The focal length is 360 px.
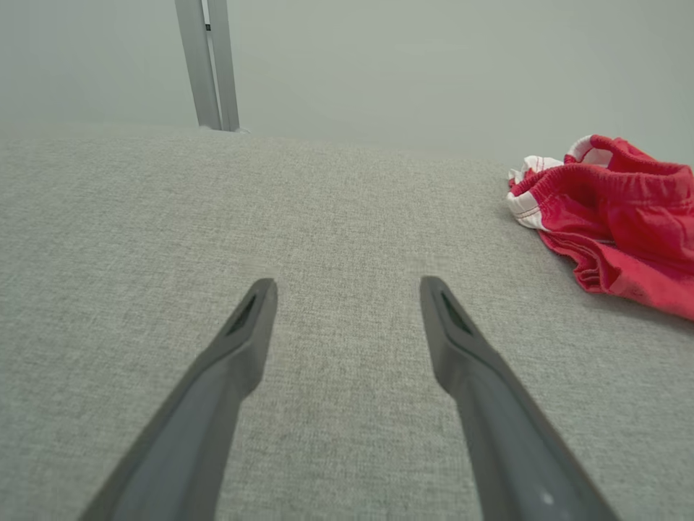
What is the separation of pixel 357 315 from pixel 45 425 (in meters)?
0.128

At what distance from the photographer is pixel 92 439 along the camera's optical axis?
11.8 centimetres

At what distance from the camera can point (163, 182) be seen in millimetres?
240

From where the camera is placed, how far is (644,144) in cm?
62.9

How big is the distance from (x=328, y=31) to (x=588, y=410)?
1.903 ft

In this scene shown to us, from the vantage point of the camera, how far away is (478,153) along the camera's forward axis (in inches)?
25.69

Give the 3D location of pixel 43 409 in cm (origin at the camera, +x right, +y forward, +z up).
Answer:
(-11.2, 12.3, -5.5)

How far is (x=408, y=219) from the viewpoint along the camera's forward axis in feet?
0.777

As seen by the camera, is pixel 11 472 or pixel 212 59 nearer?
pixel 11 472

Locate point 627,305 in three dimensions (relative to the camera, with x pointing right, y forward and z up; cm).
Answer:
(15.5, 19.9, -2.5)

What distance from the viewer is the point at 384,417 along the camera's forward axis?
137mm

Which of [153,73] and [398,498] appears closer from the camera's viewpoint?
[398,498]

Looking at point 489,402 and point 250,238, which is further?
point 250,238

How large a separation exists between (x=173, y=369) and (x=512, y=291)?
0.171 metres

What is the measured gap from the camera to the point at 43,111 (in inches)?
24.63

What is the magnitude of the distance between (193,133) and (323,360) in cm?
28.0

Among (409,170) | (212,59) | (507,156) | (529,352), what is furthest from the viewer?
(507,156)

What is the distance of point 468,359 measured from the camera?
8.1cm

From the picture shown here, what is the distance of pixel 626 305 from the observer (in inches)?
7.84

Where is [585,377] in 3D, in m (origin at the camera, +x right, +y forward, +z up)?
(0.107, 0.161, -0.052)

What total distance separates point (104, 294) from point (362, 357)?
0.409 feet

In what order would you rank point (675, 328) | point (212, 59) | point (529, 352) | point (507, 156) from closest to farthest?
point (529, 352) < point (675, 328) < point (212, 59) < point (507, 156)

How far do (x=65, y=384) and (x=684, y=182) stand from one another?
28.8 cm
